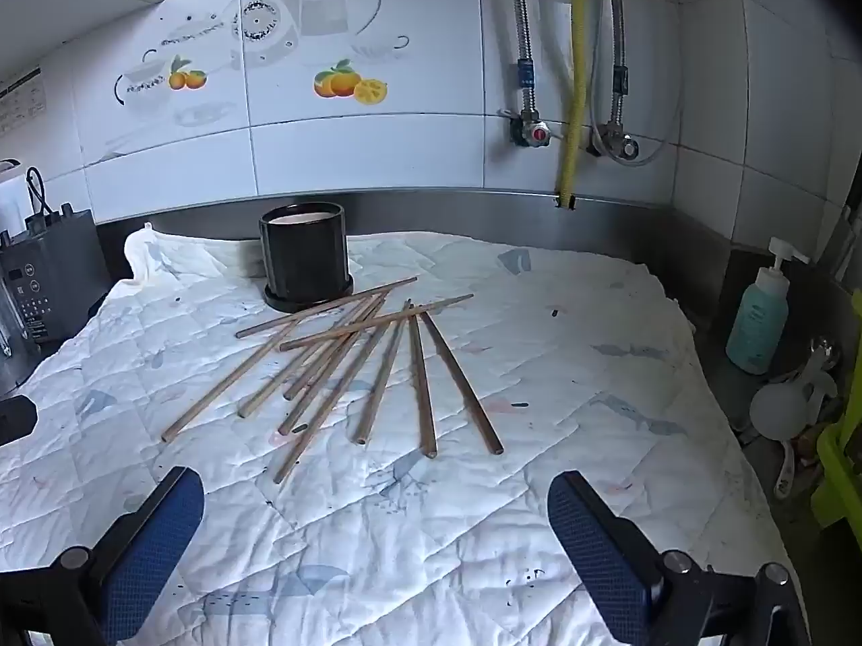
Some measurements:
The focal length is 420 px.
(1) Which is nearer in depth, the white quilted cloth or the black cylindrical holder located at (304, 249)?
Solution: The white quilted cloth
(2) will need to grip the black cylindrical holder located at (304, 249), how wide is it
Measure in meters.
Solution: 0.097 metres
